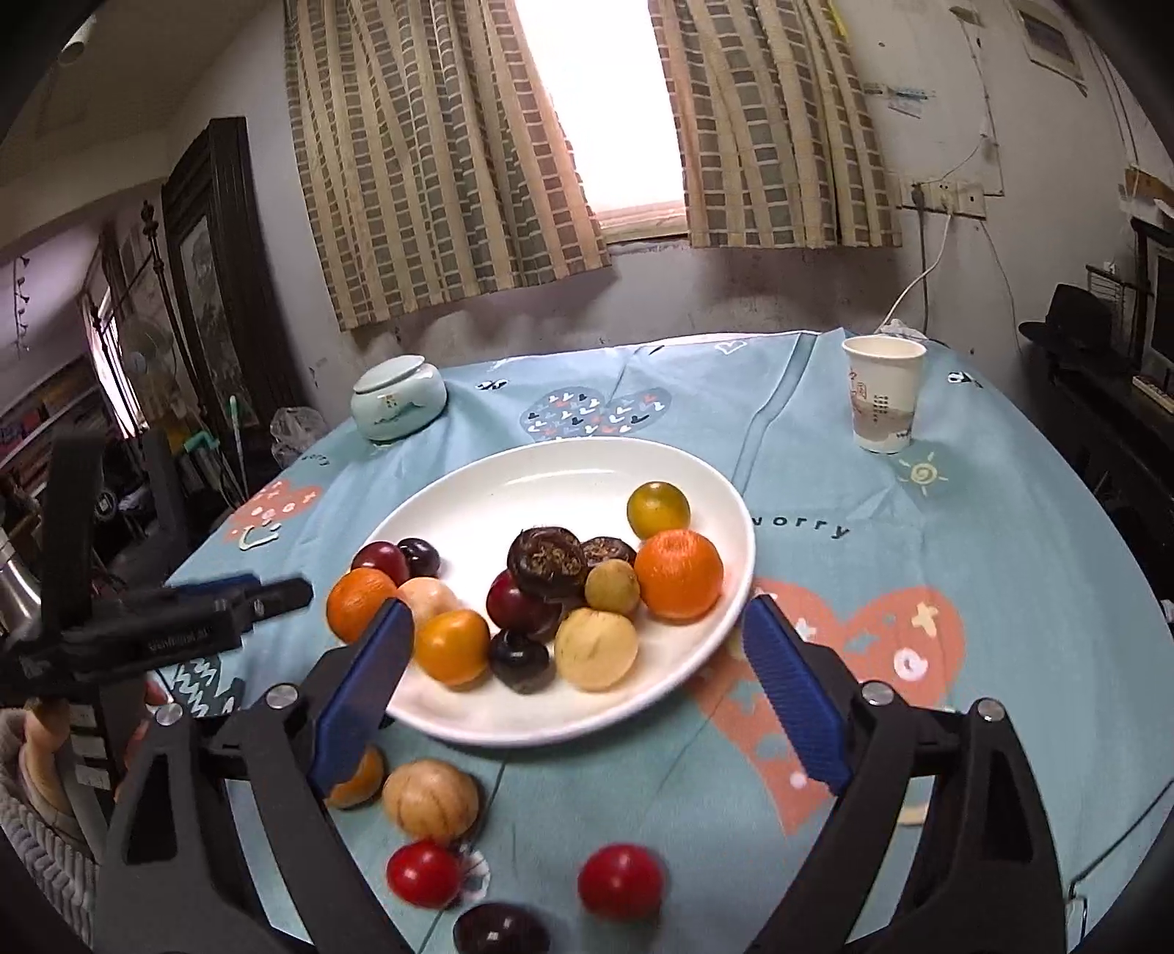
[request] If the paper cup tows the striped tan melon-like fruit at x=431, y=800 behind it, which way is the pair heading in the image, right or left?
[reply] right
[request] To move the view from the paper cup over to the lidded ceramic jar, should the frame pan left or right?
[reply] left
[request] To drag the lidded ceramic jar away from the greenish-yellow fruit at x=657, y=508, should I pull it leftward in the picture?
[reply] yes
